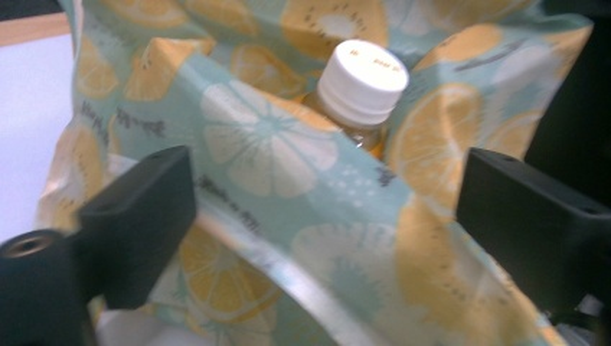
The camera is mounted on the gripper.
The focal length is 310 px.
What's the grasp width for the white cap? -> about 2.8 centimeters
Estimate the true distance between the white cap at column 363, row 81 and the lemon cloth at column 329, row 257. -> about 6.0 centimeters
